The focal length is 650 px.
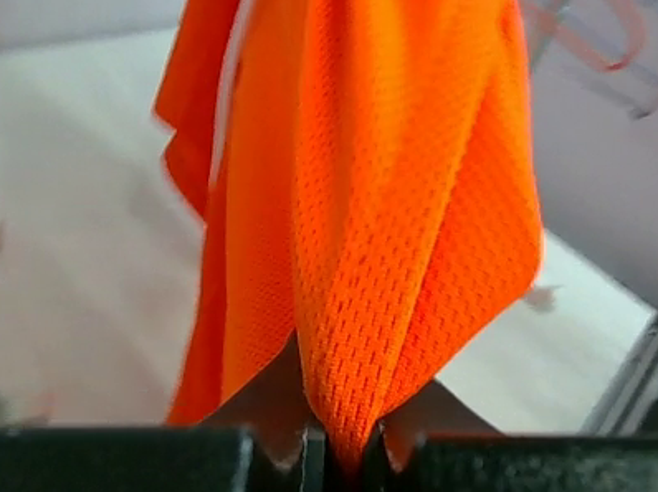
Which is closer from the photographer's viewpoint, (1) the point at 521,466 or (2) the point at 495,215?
(1) the point at 521,466

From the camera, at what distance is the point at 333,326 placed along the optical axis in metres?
0.087

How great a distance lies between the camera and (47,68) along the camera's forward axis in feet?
2.299

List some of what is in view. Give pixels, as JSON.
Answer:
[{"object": "orange mesh", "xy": [374, 151]}]

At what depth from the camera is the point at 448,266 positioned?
0.094m

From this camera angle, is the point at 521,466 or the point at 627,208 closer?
the point at 521,466

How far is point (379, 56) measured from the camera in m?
0.099

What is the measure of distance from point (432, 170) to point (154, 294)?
0.463 metres

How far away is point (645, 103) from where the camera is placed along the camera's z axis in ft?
2.433

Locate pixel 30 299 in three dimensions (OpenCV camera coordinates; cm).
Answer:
(-22.1, 3.9, 48.2)

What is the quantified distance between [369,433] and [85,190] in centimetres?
56.0

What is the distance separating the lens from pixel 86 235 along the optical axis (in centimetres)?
54.7

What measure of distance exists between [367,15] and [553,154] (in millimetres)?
791

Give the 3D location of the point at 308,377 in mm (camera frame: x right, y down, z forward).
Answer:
(-3, 19, 93)

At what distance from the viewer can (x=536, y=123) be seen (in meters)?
0.836

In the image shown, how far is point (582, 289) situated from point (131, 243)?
0.496 m

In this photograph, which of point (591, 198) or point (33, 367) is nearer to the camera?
point (33, 367)

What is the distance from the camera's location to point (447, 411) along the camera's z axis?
0.083 metres
